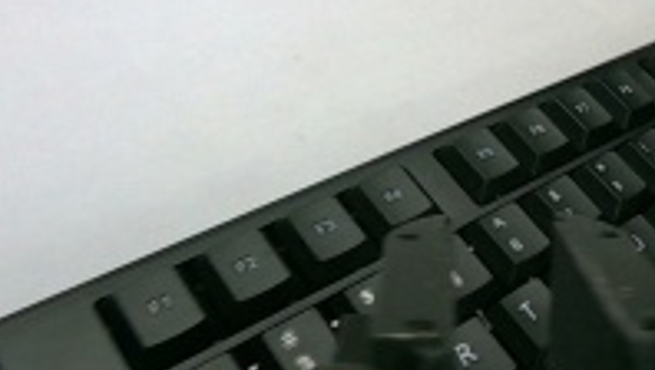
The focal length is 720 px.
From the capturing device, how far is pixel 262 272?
0.15m

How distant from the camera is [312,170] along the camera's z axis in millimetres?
196

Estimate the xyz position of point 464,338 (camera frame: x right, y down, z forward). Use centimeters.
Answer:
(2.8, 3.1, 14.2)

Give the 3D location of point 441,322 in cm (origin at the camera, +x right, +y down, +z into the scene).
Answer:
(1.2, 1.5, 7.6)

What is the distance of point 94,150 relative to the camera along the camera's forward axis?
7.55 inches

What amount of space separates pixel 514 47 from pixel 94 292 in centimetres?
16.1

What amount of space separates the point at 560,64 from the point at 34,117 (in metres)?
0.16

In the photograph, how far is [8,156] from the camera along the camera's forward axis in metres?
0.19

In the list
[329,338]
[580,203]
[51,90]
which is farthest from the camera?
[51,90]

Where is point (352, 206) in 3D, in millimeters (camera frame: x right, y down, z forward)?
(6, 5, 164)

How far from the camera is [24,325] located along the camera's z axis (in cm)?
13.9

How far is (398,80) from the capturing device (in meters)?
0.22

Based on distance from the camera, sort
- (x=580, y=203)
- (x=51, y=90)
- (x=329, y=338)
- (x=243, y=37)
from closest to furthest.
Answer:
(x=329, y=338), (x=580, y=203), (x=51, y=90), (x=243, y=37)

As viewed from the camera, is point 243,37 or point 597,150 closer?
point 597,150

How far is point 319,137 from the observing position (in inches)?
8.04

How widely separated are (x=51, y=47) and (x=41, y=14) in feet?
0.05

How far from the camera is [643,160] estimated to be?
0.18 m

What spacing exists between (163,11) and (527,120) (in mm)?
117

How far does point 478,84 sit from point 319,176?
68mm

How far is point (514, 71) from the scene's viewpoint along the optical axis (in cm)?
23.4

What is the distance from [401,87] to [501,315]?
95 millimetres
